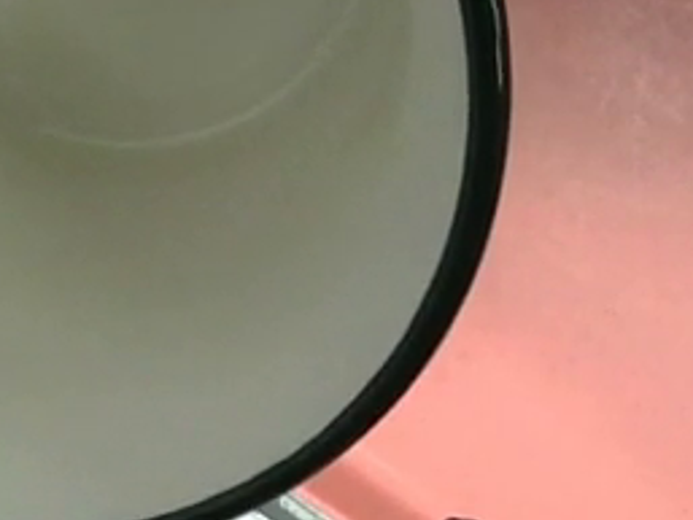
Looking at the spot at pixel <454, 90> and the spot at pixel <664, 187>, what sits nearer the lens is the spot at pixel <454, 90>.
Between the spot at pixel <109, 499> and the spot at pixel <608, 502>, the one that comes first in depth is the spot at pixel <109, 499>.
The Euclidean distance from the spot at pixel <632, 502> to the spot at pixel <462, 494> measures 3.3 cm.
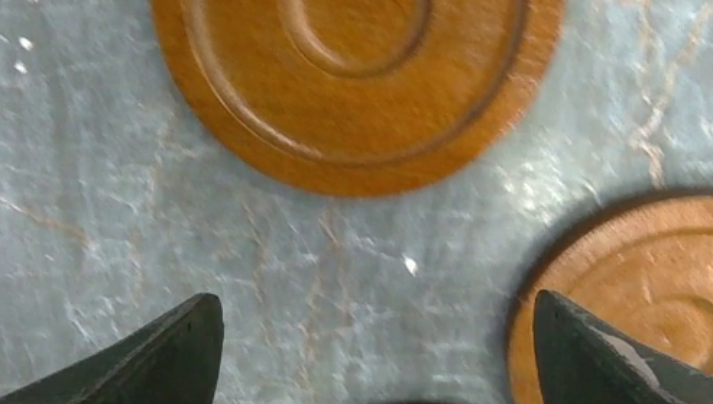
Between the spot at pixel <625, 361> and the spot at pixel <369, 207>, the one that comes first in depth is the spot at pixel <625, 361>.
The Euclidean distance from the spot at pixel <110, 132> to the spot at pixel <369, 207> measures 8.2 cm.
